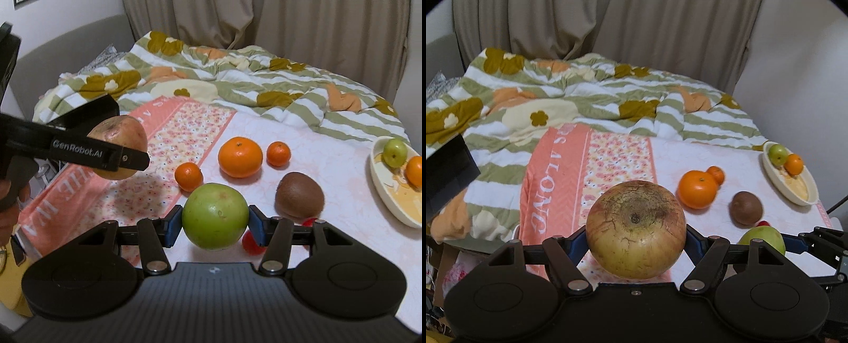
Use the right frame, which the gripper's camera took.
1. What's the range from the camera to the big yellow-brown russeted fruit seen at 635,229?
109 mm
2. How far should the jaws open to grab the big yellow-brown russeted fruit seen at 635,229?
63 mm
